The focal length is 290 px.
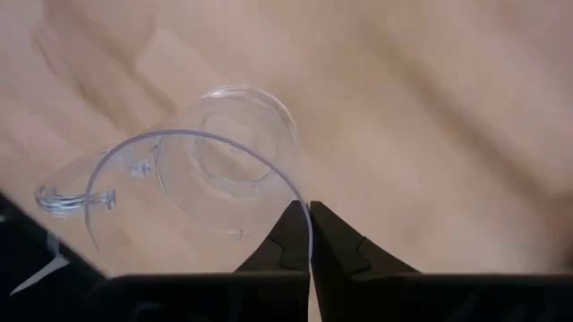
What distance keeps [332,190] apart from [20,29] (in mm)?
278

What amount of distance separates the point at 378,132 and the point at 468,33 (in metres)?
0.08

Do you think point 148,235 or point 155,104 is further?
point 148,235

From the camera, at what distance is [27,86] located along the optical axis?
24.5 cm

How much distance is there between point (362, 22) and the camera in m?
0.19

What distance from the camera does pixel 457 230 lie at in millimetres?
222

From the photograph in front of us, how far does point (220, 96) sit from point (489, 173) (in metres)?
0.20

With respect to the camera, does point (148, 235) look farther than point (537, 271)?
Yes

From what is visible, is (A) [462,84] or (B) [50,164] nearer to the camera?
(A) [462,84]

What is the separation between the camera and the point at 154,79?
0.22 meters

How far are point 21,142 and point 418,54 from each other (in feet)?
1.12

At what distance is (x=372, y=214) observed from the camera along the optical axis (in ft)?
0.75

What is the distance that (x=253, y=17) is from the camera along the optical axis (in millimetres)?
198

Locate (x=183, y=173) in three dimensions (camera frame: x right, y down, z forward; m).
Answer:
(-0.075, 0.008, 0.215)

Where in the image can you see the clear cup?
(210, 170)

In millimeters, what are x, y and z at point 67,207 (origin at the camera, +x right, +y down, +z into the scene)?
(-211, 43, 280)

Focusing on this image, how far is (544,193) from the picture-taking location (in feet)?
0.67

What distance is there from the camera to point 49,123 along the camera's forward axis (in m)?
0.25
